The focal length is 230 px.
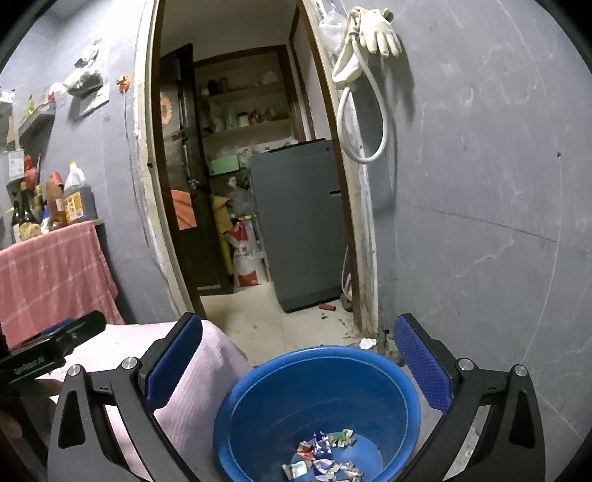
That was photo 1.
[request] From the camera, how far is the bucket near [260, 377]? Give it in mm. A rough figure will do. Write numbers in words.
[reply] Three hundred twenty-four millimetres
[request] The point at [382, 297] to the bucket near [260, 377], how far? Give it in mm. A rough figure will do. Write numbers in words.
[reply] Six hundred seventy-seven millimetres
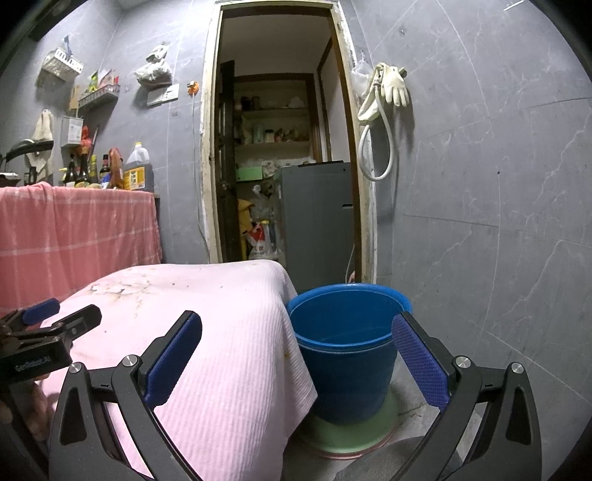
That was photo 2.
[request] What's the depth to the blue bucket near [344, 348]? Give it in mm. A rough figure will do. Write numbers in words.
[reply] Three hundred twenty-two millimetres
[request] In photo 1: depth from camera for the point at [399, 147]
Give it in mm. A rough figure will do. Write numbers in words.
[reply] Six hundred forty millimetres
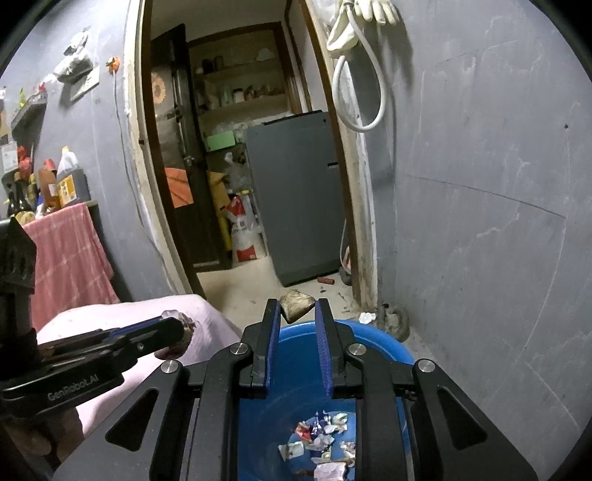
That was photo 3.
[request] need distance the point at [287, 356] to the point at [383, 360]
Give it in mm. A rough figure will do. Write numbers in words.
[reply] Three hundred eleven millimetres
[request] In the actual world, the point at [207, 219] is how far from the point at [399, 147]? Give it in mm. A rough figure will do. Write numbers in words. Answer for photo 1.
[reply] One thousand two hundred ninety-six millimetres
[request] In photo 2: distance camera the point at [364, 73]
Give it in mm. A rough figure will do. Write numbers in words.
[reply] Eight hundred twenty-six millimetres
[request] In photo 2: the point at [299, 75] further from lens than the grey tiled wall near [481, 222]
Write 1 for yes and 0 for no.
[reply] 1
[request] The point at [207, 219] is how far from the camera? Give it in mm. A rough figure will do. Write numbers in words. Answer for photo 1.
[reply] One thousand five hundred eighteen millimetres
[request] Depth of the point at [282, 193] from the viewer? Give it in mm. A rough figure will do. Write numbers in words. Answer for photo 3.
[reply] One thousand sixty-nine millimetres
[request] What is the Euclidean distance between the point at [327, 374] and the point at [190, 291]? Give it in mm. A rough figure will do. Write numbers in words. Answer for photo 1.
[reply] Six hundred seventy-nine millimetres
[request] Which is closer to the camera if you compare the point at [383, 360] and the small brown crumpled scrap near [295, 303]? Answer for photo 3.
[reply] The point at [383, 360]
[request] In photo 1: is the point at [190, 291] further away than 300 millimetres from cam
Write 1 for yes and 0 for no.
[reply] 1
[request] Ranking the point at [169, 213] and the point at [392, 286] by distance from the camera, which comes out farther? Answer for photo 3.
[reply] The point at [392, 286]
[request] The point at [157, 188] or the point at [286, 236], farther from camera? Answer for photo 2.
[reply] The point at [286, 236]
